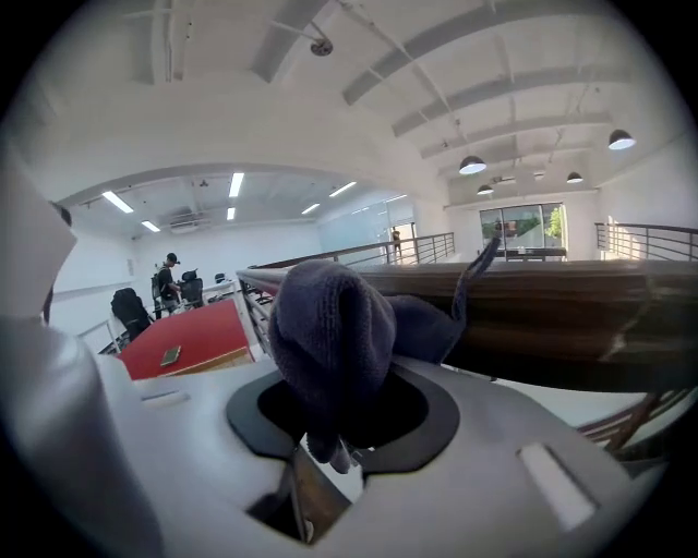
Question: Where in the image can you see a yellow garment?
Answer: I can't spot any yellow garment.

